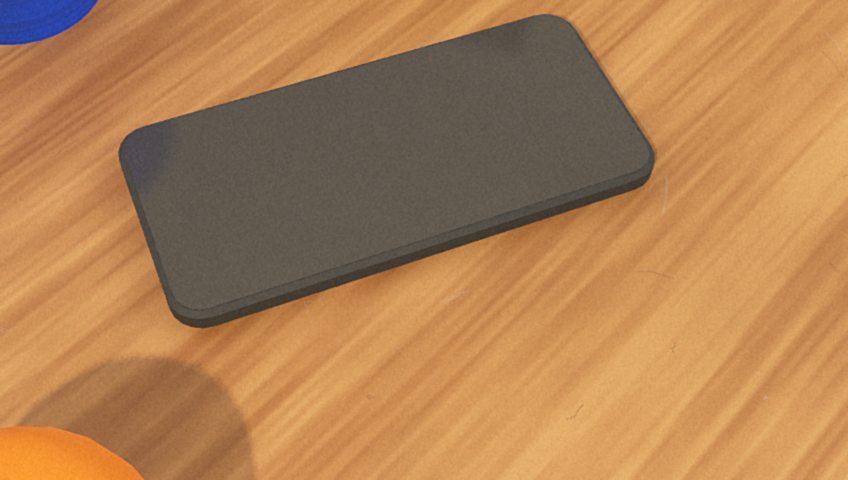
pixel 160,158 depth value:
38 cm
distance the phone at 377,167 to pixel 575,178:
6 cm
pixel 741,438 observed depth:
34 cm
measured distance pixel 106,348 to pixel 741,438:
17 cm
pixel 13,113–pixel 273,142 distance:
9 cm
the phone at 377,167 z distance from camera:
38 cm
